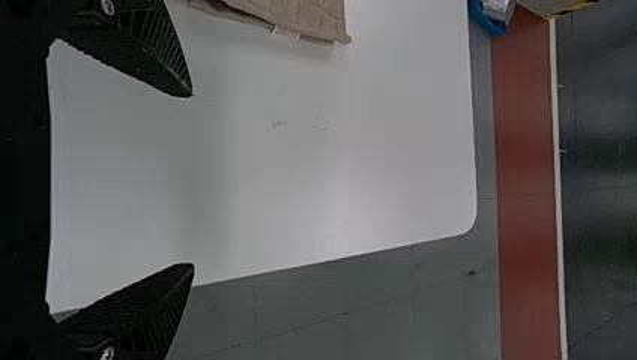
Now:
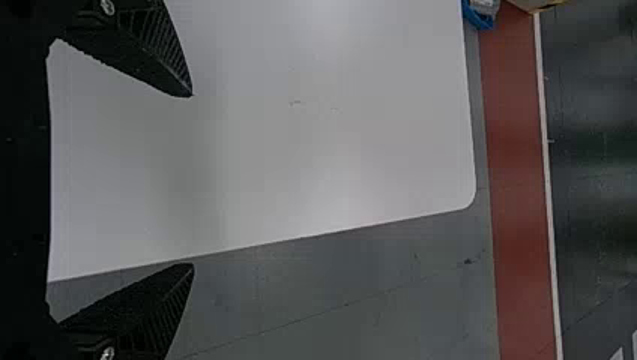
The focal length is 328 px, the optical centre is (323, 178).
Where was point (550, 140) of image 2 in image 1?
[562, 150]
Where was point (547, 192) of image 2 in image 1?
[557, 203]
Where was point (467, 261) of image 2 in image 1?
[472, 273]
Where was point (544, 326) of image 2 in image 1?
[550, 340]
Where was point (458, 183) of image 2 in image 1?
[458, 207]
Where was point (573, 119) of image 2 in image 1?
[587, 128]
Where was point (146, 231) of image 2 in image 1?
[103, 268]
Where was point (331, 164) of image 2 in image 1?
[316, 189]
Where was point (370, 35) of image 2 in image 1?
[365, 49]
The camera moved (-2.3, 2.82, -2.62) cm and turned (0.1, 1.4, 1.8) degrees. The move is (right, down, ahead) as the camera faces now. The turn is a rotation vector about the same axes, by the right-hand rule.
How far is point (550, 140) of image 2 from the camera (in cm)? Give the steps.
Same point in image 1: (562, 150)
Lens distortion: small
With the camera's turn undone = (562, 150) rotated by (-0.1, -1.4, -1.8) degrees = (549, 144)
Shift in y = 144 - 140 = 4 px, too small to triangulate
Estimated depth ≈ 265.3 cm
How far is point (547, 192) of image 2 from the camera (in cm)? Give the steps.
Same point in image 1: (557, 203)
Lens distortion: small
With the camera's turn undone = (557, 203) rotated by (-0.1, -1.4, -1.8) degrees = (546, 196)
Shift in y = 196 - 192 = 4 px, too small to triangulate
Estimated depth ≈ 257.7 cm
